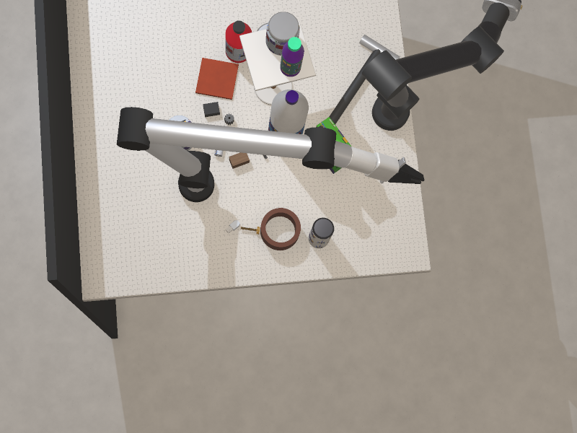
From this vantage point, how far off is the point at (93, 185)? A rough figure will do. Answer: Roughly 265 cm from the viewpoint.
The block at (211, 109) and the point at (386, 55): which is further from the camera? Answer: My answer is the block at (211, 109).
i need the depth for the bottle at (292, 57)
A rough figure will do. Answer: 238 cm from the camera.
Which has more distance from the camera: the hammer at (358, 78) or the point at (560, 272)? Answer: The point at (560, 272) is further.
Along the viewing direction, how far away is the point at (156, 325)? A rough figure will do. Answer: About 345 cm.
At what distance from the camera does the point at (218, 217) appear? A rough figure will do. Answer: That's 265 cm.
